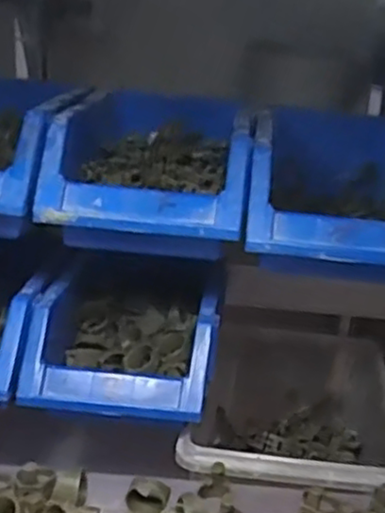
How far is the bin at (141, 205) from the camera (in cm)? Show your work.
Edge pixels: (38, 175), (247, 175)
Actual size ≈ 14.0 cm
Size in the image = 247 − 38 = 209 px
Focal length ≈ 690 px
Depth = focal length × actual size / size in the image = 690 × 14.0 / 209 = 46.2 cm
